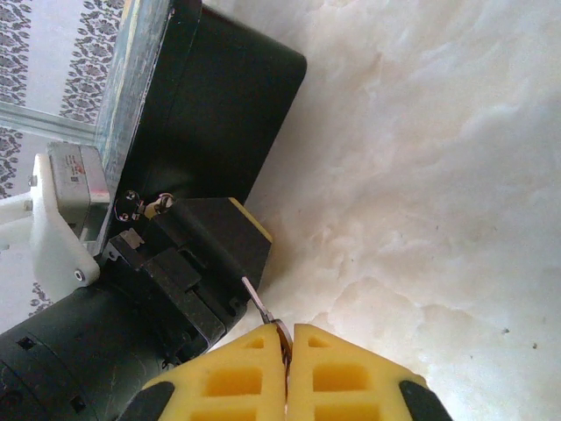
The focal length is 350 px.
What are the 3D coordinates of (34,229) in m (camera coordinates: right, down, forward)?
(-0.114, 0.007, 0.158)

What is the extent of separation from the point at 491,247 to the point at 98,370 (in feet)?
0.474

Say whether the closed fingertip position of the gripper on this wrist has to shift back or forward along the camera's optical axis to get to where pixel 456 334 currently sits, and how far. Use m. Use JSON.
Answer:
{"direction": "forward", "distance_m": 0.026}

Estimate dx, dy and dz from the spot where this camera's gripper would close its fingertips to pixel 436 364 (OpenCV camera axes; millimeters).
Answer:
(56, 19, 30)

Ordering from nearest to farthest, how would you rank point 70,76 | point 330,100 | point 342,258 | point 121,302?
1. point 121,302
2. point 342,258
3. point 330,100
4. point 70,76

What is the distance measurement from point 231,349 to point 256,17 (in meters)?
0.277

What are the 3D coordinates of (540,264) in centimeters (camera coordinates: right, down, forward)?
(7.8, 1.5, 10.3)

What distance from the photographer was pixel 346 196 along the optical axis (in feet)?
0.560

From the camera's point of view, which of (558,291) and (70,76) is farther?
(70,76)

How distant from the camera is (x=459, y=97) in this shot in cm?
13.0

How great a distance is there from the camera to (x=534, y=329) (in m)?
0.102

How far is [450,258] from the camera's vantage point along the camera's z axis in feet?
0.409

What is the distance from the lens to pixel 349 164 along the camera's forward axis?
173 millimetres

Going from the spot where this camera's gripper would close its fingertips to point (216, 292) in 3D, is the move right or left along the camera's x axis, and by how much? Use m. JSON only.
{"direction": "left", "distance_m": 0.030}

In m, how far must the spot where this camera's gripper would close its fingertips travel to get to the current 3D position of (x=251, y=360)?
0.023

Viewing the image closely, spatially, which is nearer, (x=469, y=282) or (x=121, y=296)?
(x=469, y=282)

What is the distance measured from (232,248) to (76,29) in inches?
23.69

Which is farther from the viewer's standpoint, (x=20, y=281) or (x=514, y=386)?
(x=20, y=281)

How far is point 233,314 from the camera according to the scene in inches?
6.14

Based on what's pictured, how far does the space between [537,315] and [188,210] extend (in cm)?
14.0

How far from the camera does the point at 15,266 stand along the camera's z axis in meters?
0.688

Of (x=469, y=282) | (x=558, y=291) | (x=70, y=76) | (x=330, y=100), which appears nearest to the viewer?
(x=558, y=291)

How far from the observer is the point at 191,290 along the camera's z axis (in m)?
0.142

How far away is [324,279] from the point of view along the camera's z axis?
0.575 ft

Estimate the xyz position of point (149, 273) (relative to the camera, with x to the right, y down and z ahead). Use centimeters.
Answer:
(-5.2, 2.3, 13.6)
